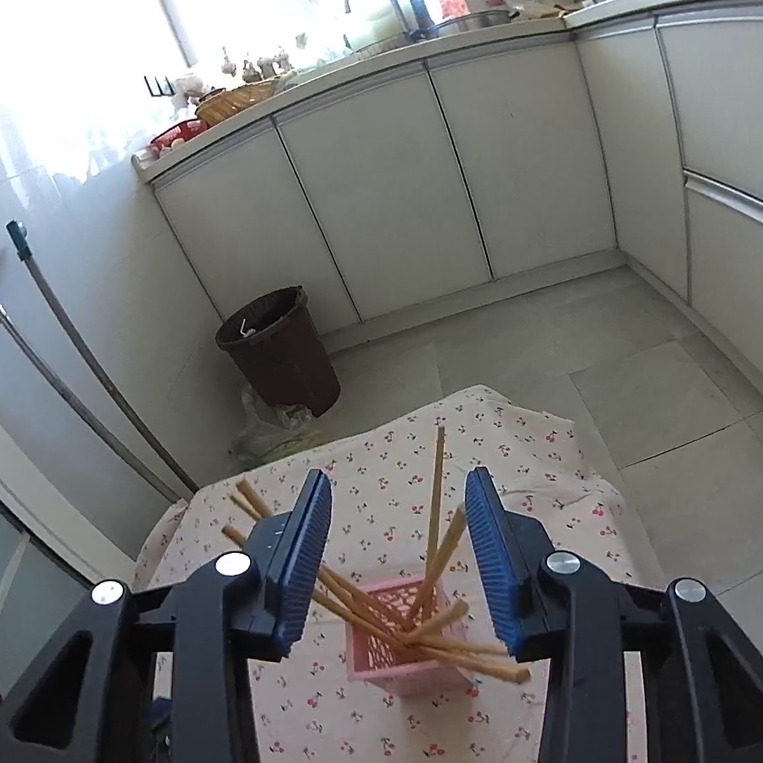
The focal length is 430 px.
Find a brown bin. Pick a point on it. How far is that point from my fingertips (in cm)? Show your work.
Where the fingertips would meet: pixel (402, 495), depth ≈ 12.9 cm
Brown bin: pixel (284, 360), depth ≈ 100.8 cm
Ahead = object depth - fingertip depth = 100.8 - 12.9 = 87.9 cm
Right of the fingertips ≈ -27.4 cm
Down from the fingertips ≈ -7.4 cm
Straight-line distance = √(ahead² + right² + down²) = √(87.9² + (-27.4)² + (-7.4)²) = 92.4 cm
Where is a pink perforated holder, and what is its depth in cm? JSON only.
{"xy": [373, 661], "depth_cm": 27.1}
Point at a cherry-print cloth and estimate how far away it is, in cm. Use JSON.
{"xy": [319, 721], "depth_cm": 30.0}
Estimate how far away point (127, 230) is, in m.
0.87
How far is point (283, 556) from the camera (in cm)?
8.2
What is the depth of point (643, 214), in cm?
90.0
